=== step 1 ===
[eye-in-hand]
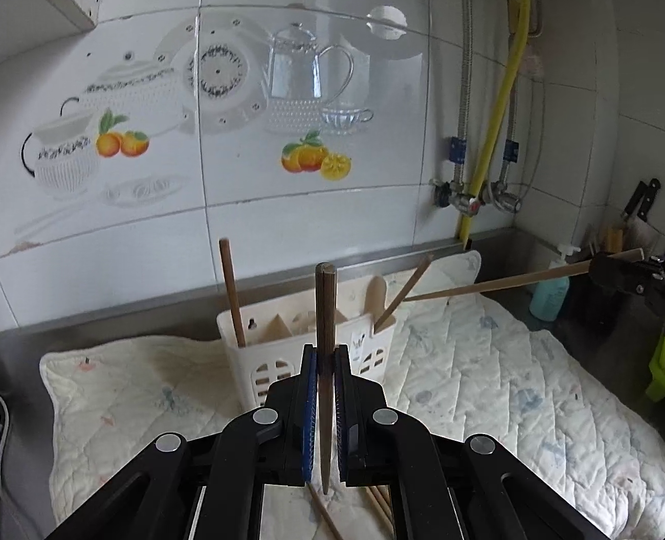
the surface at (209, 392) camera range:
374mm
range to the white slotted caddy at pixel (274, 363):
284mm
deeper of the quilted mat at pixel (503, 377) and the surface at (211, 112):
the quilted mat at pixel (503, 377)
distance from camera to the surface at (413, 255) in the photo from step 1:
517mm
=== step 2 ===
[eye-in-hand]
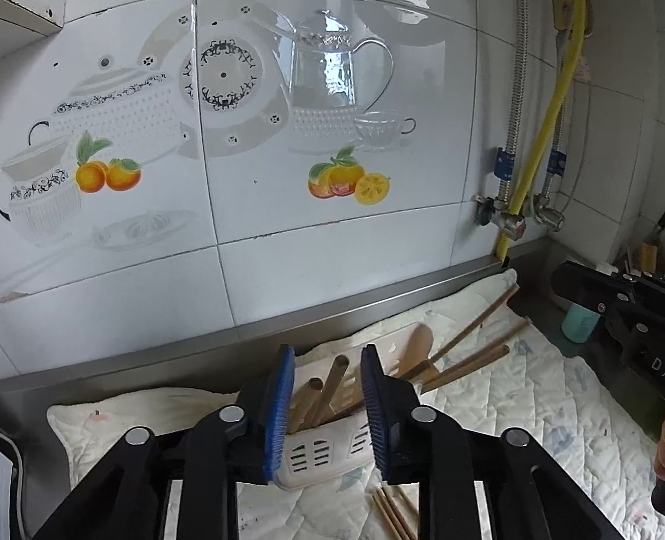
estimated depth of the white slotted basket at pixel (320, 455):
260mm
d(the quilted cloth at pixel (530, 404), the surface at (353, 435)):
296mm
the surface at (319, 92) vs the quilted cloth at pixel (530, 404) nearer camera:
the surface at (319, 92)
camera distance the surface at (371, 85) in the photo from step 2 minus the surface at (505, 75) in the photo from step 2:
-55mm
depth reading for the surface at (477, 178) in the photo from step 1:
518mm
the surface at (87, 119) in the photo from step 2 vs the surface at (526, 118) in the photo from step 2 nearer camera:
the surface at (87, 119) in the photo from step 2
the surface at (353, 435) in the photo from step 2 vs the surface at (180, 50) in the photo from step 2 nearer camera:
the surface at (180, 50) in the photo from step 2
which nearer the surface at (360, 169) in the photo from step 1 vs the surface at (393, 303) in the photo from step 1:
the surface at (393, 303) in the photo from step 1
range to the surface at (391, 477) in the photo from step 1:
65mm
